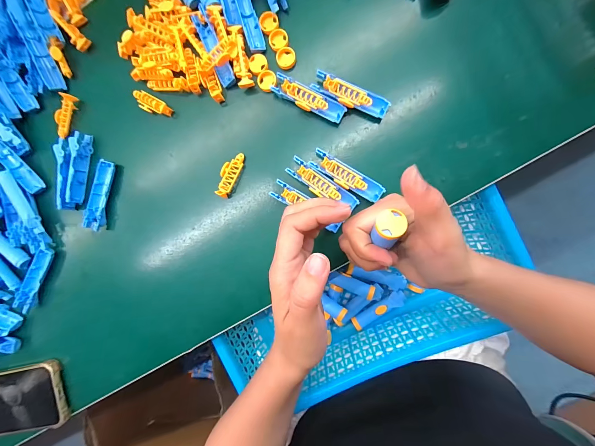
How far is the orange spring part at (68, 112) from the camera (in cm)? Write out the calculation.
Opposite edges: (69, 94), (60, 138)
True size ≈ 5.0 cm
Size in pixels = √((69 − 60)² + (138 − 94)²) = 45 px
Focal length ≈ 260 px
Depth = focal length × true size / size in pixels = 260 × 5.0 / 45 = 28.9 cm
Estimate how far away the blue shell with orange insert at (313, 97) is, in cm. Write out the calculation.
Opposite edges: (277, 83), (343, 116)
True size ≈ 7.2 cm
Size in pixels = √((343 − 277)² + (116 − 83)²) = 74 px
Depth = focal length × true size / size in pixels = 260 × 7.2 / 74 = 25.3 cm
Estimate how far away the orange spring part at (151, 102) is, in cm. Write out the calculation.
Opposite edges: (132, 94), (173, 114)
True size ≈ 4.9 cm
Size in pixels = √((173 − 132)² + (114 − 94)²) = 46 px
Depth = focal length × true size / size in pixels = 260 × 4.9 / 46 = 27.7 cm
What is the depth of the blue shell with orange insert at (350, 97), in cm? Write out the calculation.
Opposite edges: (316, 75), (388, 108)
True size ≈ 7.6 cm
Size in pixels = √((388 − 316)² + (108 − 75)²) = 79 px
Depth = focal length × true size / size in pixels = 260 × 7.6 / 79 = 25.0 cm
